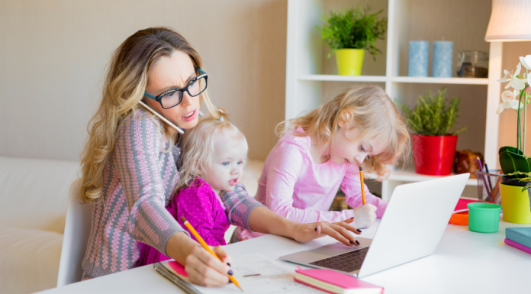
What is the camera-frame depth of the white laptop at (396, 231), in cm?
88.8
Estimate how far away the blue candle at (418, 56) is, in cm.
208.8
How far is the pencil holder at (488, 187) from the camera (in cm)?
135.0
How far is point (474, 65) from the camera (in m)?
2.057
